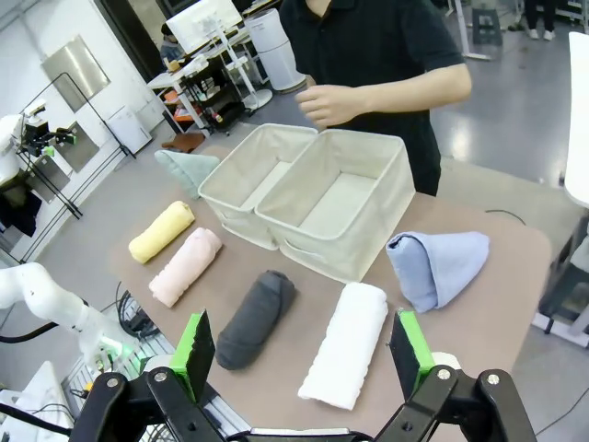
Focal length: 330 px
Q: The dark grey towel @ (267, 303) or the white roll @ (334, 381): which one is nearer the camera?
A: white roll
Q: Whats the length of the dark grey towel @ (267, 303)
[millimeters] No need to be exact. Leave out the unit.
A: 209
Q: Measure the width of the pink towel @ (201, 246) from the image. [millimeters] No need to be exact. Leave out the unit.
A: 80
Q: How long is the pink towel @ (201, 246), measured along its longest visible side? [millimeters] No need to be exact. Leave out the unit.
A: 212
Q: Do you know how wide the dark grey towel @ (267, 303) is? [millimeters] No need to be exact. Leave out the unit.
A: 75
